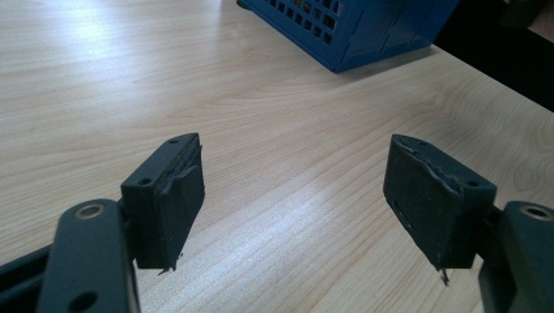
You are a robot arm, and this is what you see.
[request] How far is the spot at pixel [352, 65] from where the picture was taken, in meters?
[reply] 0.355 m
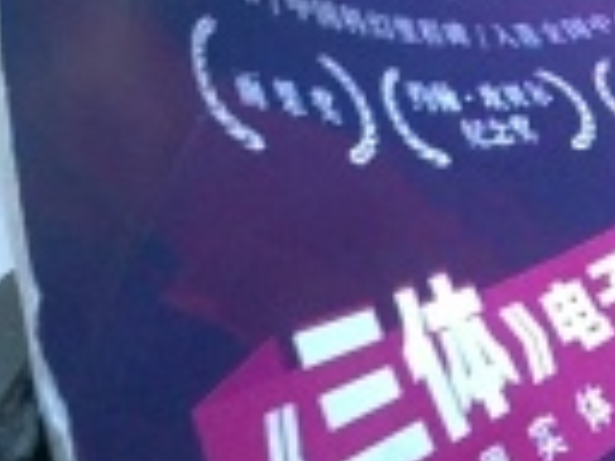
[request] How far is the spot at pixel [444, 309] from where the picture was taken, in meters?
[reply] 0.121 m
